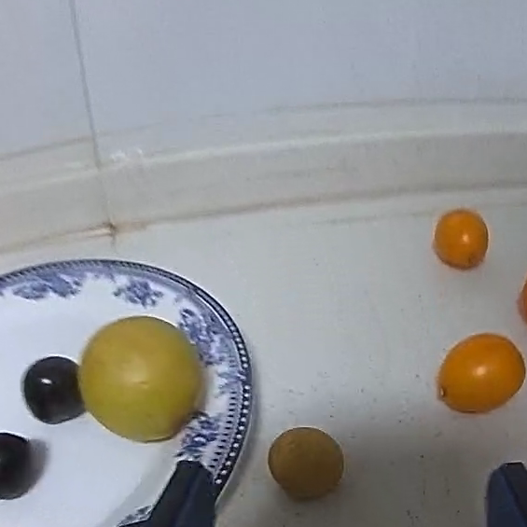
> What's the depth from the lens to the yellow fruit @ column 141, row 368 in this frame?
7.9 inches.
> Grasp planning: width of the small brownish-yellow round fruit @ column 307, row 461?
1.1 inches.
